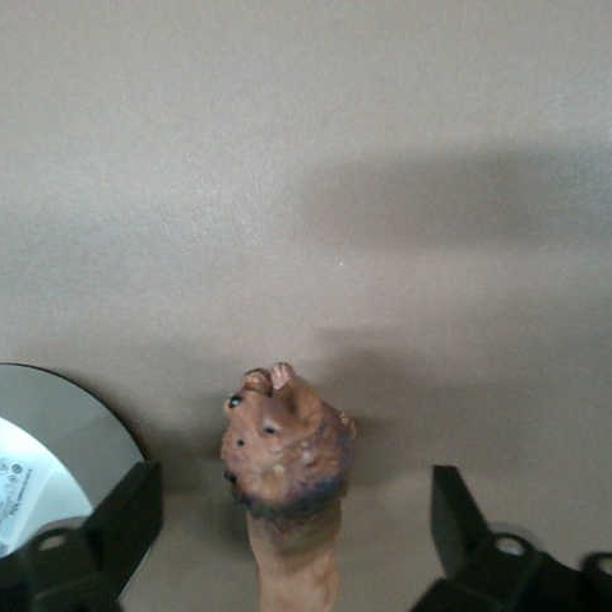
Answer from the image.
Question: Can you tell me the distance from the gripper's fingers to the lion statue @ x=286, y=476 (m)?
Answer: 0.056

